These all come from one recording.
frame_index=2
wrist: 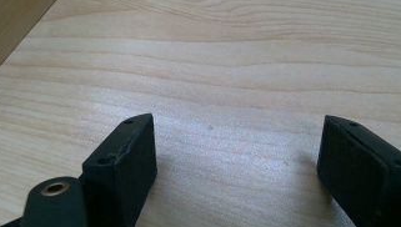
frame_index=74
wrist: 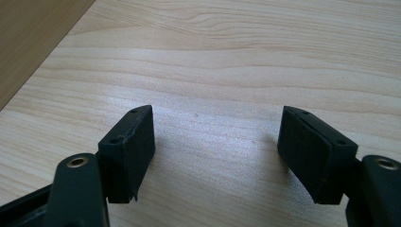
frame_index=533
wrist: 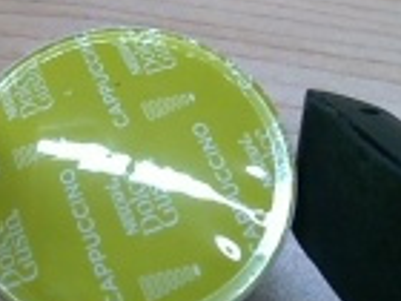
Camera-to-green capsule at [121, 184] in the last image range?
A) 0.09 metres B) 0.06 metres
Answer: A)
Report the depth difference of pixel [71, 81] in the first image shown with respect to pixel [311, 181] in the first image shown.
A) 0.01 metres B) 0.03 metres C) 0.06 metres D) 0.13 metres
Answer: B)
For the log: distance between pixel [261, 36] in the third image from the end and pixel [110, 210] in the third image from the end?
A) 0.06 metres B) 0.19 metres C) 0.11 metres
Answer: C)
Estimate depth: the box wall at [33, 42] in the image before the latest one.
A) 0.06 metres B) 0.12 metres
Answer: B)
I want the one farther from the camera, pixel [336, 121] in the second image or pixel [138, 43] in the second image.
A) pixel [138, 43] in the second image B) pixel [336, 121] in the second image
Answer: A)
